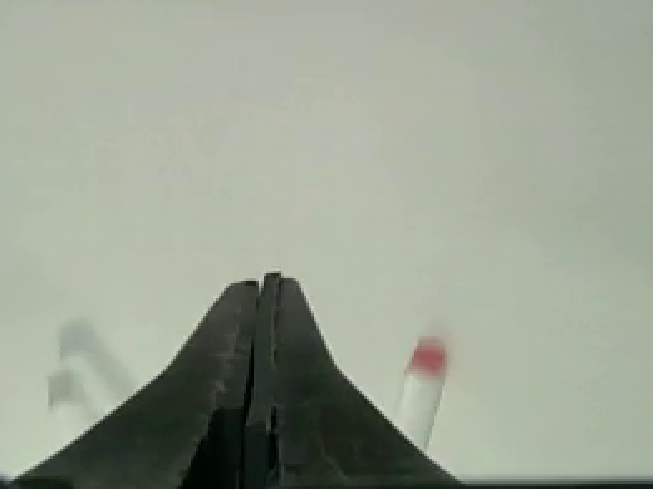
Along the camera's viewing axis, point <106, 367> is 41.9cm out.
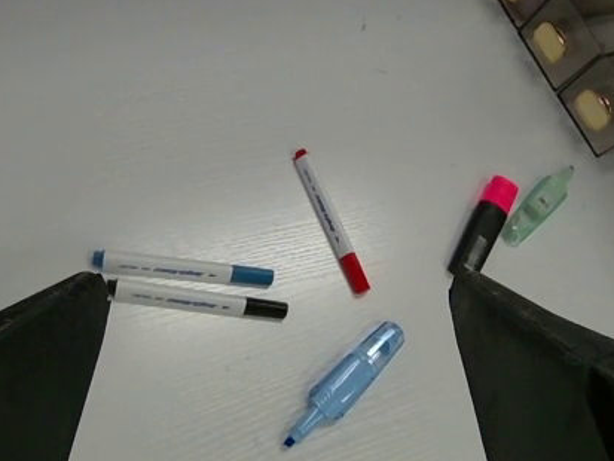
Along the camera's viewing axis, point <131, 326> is 37.3cm out.
